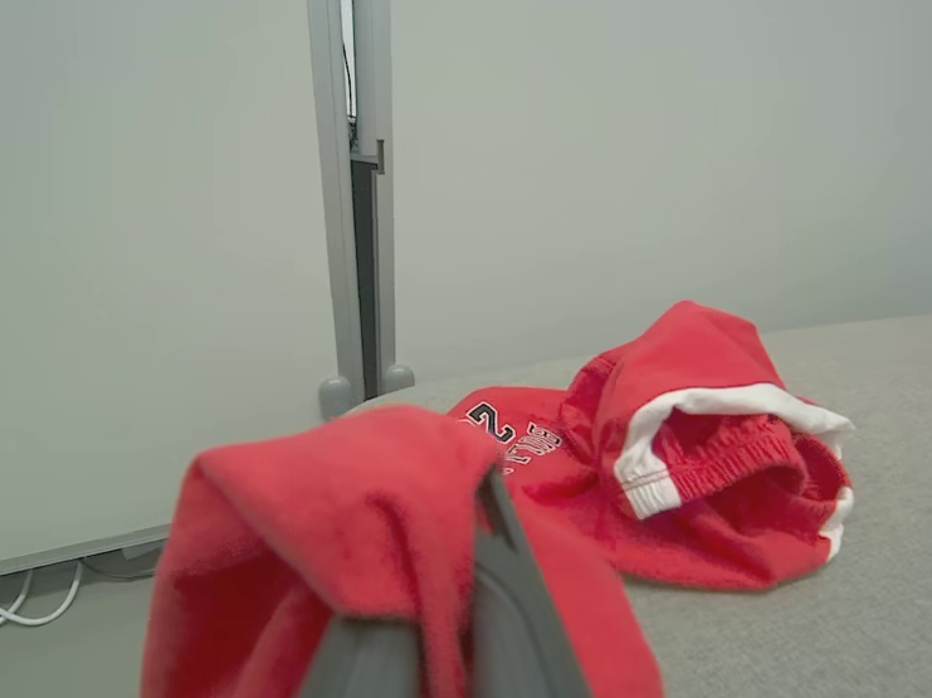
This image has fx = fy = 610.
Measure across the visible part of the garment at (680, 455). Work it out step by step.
Actual size ≈ 15.2 cm
Edge pixels: (588, 365), (801, 575)
Size in the image = √((801 - 588)² + (575 - 365)²) = 299 px
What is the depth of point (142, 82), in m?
0.523
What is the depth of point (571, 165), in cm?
70.0
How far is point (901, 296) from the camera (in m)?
1.014
